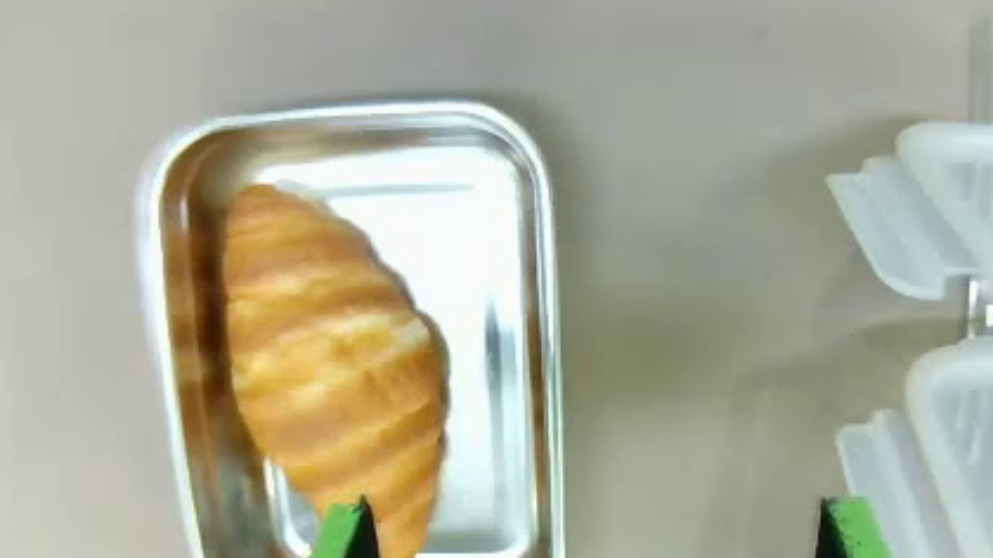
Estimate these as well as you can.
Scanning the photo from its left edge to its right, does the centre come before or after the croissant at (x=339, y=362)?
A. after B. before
A
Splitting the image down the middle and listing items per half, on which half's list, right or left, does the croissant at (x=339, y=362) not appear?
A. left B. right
B
